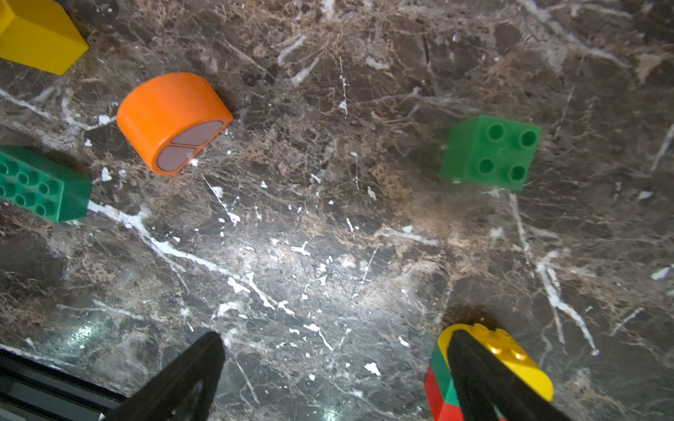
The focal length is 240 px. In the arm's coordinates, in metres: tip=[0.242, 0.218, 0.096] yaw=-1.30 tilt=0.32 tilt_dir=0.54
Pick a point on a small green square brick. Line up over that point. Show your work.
Small green square brick: pixel (490, 149)
Where the gripper would land: (347, 262)
Offset right in the picture ≈ 0.075 m
Offset up in the picture ≈ 0.075 m
Picture right, in the arm's axes = (cos(yaw), sin(yaw)) = (cos(-1.30), sin(-1.30)) = (0.267, -0.964)
Picture up, in the arm's axes = (-sin(yaw), cos(yaw)) = (0.964, 0.267)
Move = offset right * picture right + offset up * picture up = 0.075 * (0.267, -0.964) + 0.075 * (0.964, 0.267) = (0.092, -0.052) m
Target = tip + move = (0.242, 0.218) + (0.092, -0.052) = (0.334, 0.166) m
Length of the move = sqrt(0.092^2 + (-0.052)^2) = 0.106 m
Lined up before moving (within 0.02 m)? 0.106 >= 0.02, so no
